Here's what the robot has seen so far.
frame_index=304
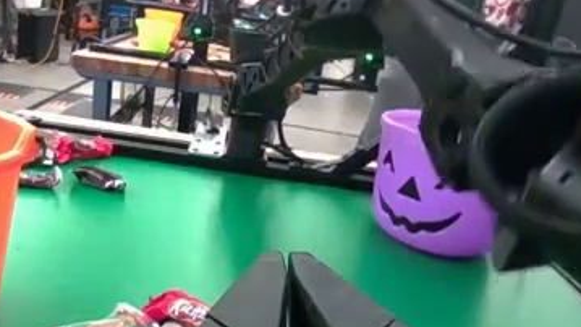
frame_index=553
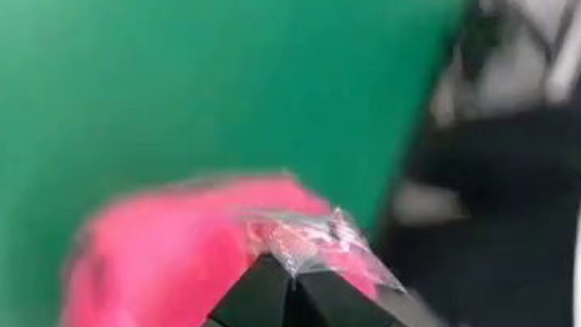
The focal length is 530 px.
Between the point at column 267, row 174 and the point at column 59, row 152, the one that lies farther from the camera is the point at column 267, row 174.
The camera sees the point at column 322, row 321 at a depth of 7.5 centimetres.
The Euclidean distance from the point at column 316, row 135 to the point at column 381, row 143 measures 7.0 centimetres.
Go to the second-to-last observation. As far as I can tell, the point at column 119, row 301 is 39.7 centimetres from the camera.
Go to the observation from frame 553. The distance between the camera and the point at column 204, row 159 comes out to 33.6 centimetres.
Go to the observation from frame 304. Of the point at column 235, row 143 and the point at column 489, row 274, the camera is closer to the point at column 489, row 274.
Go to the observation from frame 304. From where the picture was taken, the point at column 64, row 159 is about 66.6 centimetres away.
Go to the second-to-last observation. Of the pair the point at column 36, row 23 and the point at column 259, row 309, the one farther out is the point at column 36, row 23.
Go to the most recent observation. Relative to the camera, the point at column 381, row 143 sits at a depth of 43.6 centimetres.
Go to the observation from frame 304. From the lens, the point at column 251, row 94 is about 71.1 centimetres away.
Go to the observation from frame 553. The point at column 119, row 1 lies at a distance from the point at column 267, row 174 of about 15.0 centimetres.
